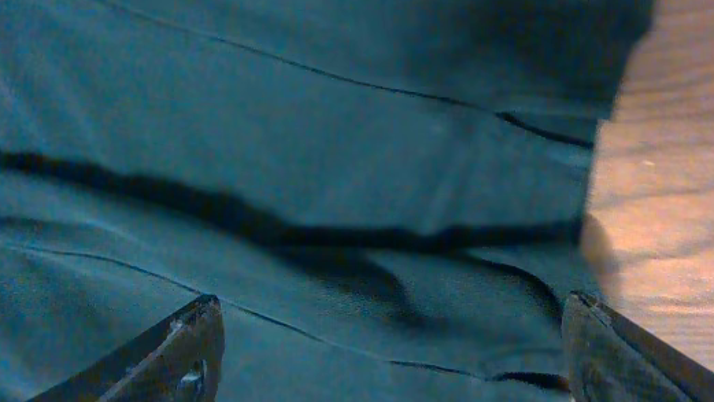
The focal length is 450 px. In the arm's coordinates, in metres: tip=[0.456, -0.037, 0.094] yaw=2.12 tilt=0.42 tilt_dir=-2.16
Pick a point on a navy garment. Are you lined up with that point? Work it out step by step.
Navy garment: at (276, 126)
Where the gripper would land: (432, 235)
Error right in the image ≈ -0.074 m
Error up in the image ≈ 0.048 m
Image right, in the arm's axes = (cos(yaw), sin(yaw)) = (cos(2.12), sin(2.12)) = (-0.522, 0.853)
Image up, in the arm's axes = (-sin(yaw), cos(yaw)) = (-0.853, -0.522)
Move = error right · image right + error up · image up = -0.074 · (-0.522, 0.853) + 0.048 · (-0.853, -0.522) = (-0.002, -0.088) m
Goal = tip + move = (0.456, -0.037) + (-0.002, -0.088) = (0.454, -0.125) m
Distance to move = √((-0.002)² + (-0.088)²) = 0.088 m
Lined up (within 0.02 m)? 0.088 ≥ 0.02, so no
